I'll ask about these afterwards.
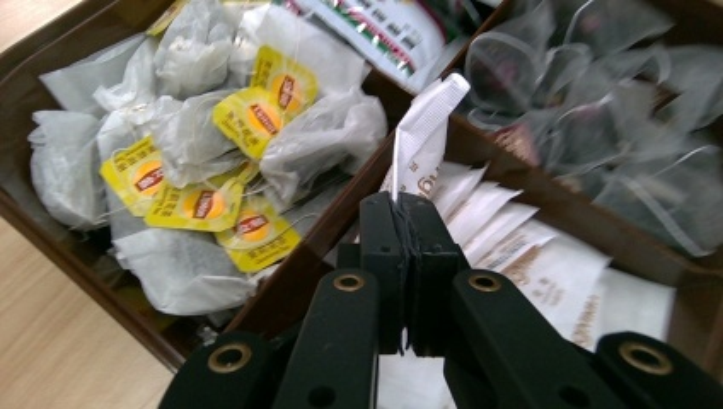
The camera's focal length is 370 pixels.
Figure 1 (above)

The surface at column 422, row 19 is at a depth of 183 mm.
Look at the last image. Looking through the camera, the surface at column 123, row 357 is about 155 mm away.
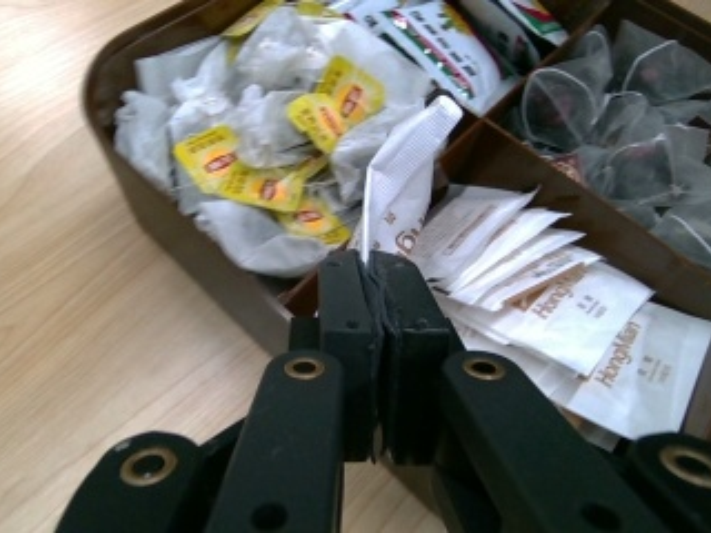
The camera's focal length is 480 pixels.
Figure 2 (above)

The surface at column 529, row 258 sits 192 mm from the camera.
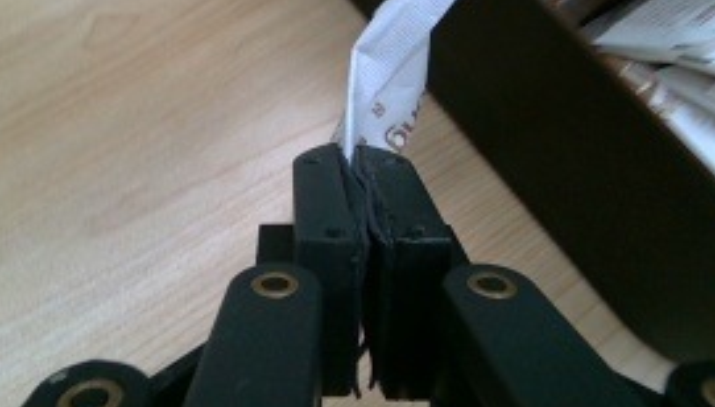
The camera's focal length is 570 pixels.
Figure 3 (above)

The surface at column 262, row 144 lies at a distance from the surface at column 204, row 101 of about 24 mm.
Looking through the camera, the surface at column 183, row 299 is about 160 mm away.
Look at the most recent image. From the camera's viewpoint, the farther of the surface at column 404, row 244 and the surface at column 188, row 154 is the surface at column 188, row 154.
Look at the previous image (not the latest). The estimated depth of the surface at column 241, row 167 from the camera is 199 mm.
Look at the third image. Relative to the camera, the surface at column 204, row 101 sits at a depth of 180 mm.
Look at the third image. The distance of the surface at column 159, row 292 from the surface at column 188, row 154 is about 43 mm.
